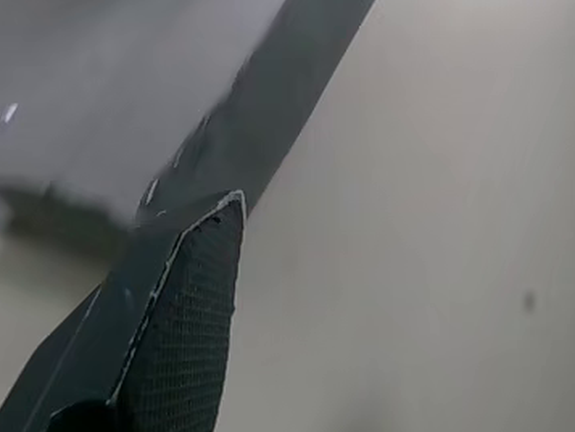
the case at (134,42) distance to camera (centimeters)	22.5
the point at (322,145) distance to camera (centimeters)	18.8
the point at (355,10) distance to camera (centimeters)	19.5
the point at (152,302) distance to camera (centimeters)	6.9
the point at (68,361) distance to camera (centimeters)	6.5
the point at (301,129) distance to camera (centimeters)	18.6
